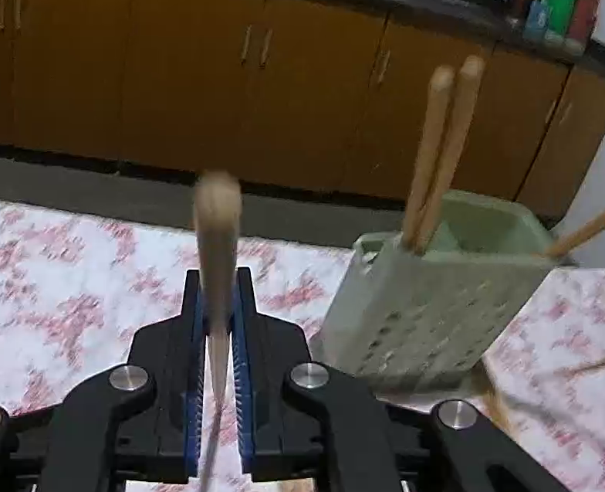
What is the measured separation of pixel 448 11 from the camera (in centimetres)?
140.9

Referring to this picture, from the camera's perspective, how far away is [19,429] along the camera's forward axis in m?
0.066

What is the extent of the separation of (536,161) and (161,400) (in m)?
1.971

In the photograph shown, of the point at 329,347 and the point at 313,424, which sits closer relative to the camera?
the point at 313,424

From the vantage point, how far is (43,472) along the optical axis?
0.055 m

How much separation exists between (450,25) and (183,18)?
0.840 m

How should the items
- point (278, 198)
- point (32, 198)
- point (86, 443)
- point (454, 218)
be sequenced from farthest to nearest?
point (278, 198) > point (32, 198) > point (454, 218) > point (86, 443)

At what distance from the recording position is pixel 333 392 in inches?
3.16

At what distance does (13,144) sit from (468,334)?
1.555 m

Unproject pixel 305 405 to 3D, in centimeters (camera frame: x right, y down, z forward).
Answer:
(0.1, 2.7, 7.9)

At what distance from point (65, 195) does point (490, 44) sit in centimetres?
148.7

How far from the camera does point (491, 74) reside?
4.874ft

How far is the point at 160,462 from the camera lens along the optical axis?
2.66 inches

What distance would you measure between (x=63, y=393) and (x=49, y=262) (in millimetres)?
128

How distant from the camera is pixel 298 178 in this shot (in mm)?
1628

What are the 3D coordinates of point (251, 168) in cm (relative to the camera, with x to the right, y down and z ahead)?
(-16.8, -25.8, 157.8)

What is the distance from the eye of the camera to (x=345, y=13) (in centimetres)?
128.5

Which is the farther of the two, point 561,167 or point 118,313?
point 561,167

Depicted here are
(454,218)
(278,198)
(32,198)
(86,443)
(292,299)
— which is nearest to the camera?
(86,443)

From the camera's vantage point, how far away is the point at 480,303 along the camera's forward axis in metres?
0.301

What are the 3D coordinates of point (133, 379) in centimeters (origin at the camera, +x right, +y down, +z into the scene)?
(-2.8, 2.4, 7.7)

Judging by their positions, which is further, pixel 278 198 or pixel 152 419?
pixel 278 198

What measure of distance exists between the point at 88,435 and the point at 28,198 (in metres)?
1.491
